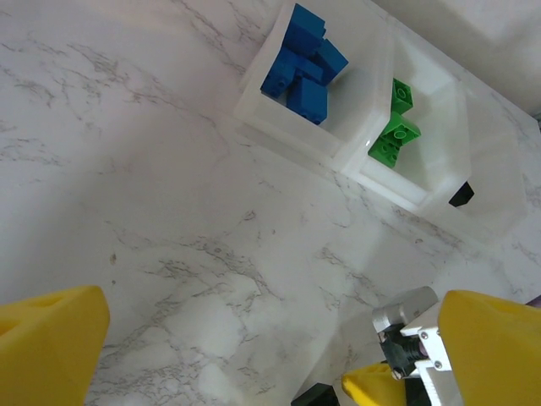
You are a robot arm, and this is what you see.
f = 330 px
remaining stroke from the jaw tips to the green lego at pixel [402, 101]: 33.8cm
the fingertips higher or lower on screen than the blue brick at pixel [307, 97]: lower
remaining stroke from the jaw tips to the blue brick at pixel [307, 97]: 27.3cm
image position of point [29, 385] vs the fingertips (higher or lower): lower
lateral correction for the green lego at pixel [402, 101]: right
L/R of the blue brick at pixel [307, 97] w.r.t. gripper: right
